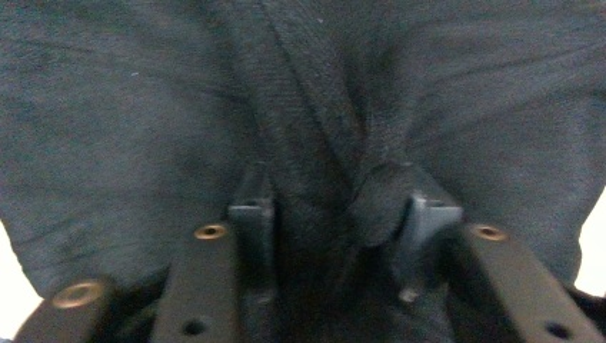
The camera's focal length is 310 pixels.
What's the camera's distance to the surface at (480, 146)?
Depth: 10.9cm.
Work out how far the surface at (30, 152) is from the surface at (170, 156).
Best guess: 5.3cm.
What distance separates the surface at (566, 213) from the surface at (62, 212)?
Roughly 18.1cm.
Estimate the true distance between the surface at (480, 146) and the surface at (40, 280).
~16.2cm
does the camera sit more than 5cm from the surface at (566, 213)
Yes.
